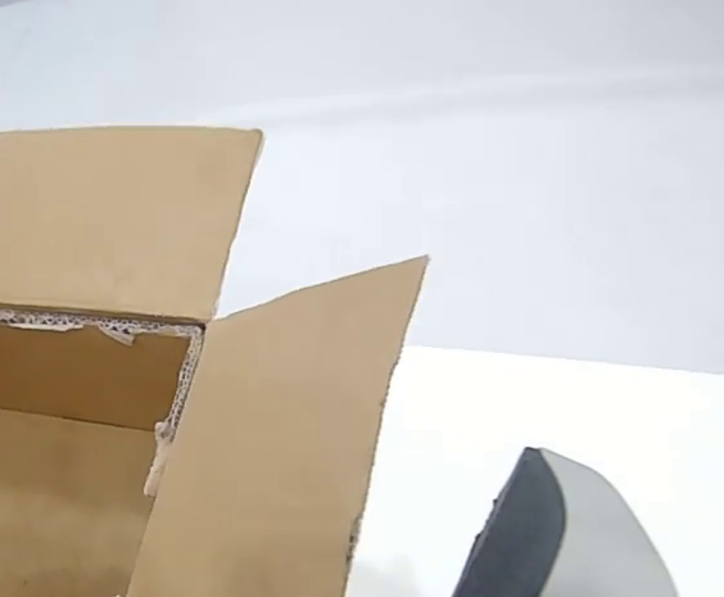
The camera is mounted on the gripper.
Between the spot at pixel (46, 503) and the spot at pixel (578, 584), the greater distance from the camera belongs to the spot at pixel (46, 503).
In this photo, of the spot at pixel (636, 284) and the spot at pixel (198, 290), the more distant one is the spot at pixel (636, 284).
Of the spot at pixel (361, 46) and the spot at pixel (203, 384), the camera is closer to the spot at pixel (203, 384).
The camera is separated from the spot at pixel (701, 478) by 15.8 inches.
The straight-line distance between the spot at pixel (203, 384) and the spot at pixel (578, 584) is 8.8 inches.
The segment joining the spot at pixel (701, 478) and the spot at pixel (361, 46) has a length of 55.6 inches.
